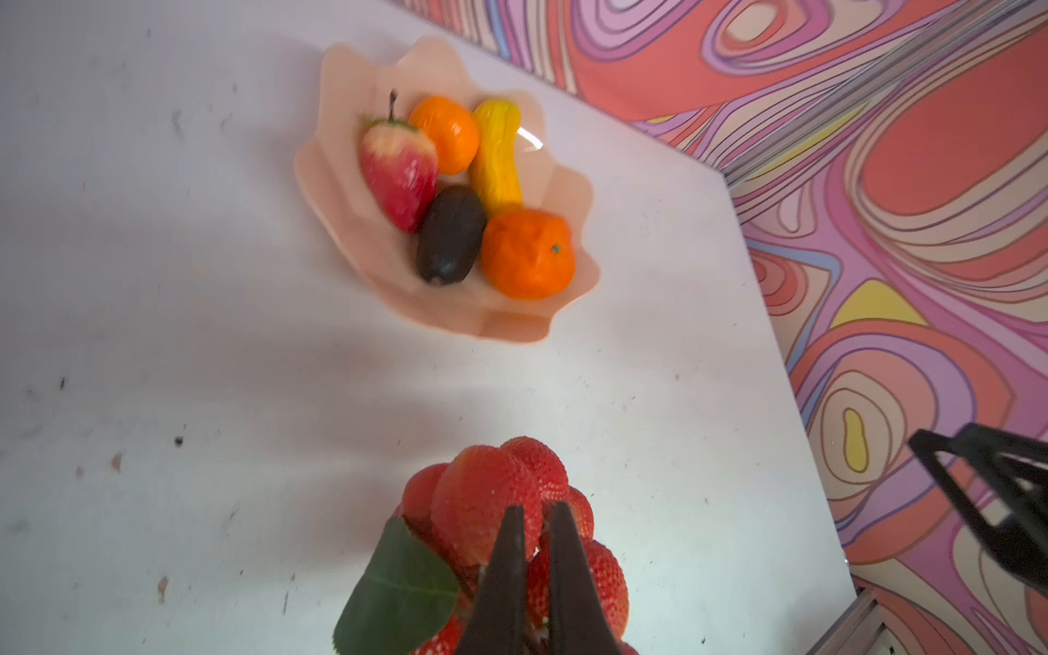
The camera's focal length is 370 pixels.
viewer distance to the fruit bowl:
30 cm
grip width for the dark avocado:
5 cm
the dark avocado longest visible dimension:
8 cm
